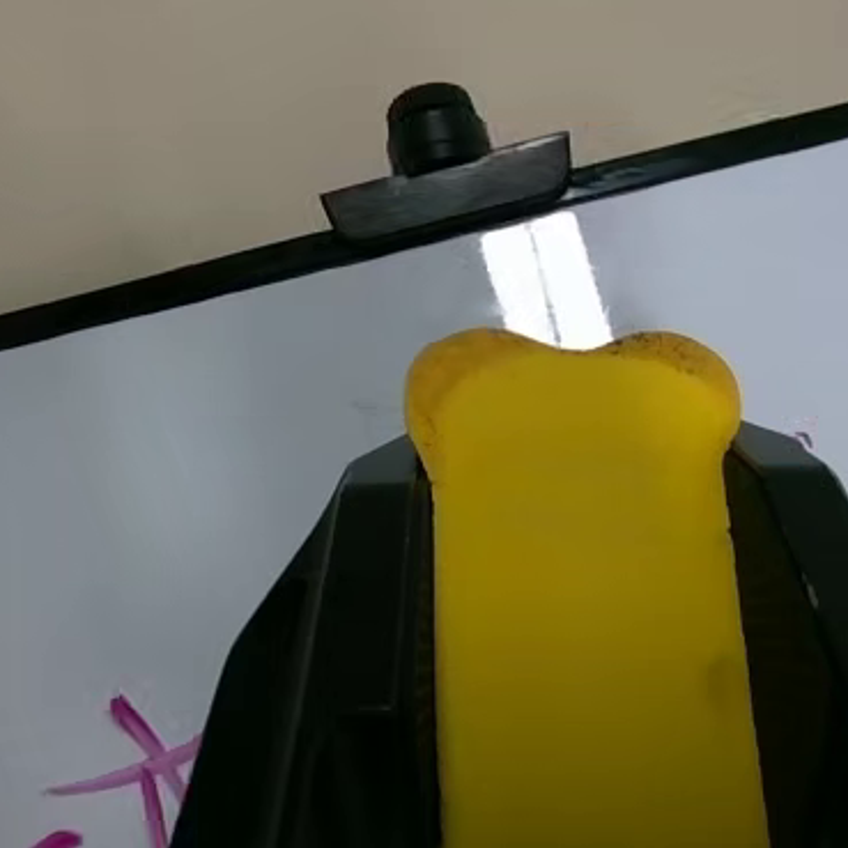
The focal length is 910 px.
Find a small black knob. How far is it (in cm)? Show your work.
Pixel: (433, 122)
Endpoints: (388, 138), (478, 116)
Size in the image = √((478 - 388)² + (138 - 116)²) = 93 px
Actual size ≈ 1.2 cm
Distance = focal length · actual size / size in the image = 910 · 1.2 / 93 = 11.7 cm
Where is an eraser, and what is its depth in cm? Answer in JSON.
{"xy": [584, 607], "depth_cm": 7.4}
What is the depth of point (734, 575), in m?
0.078
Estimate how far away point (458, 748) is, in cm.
7.0
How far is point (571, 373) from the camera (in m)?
0.083
